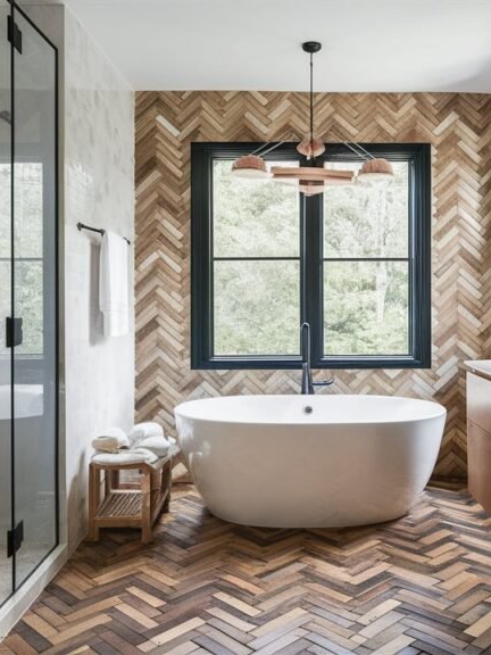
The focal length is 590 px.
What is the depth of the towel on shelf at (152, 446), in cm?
313.3
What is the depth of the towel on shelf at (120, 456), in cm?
294.1
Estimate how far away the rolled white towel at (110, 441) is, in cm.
301.0
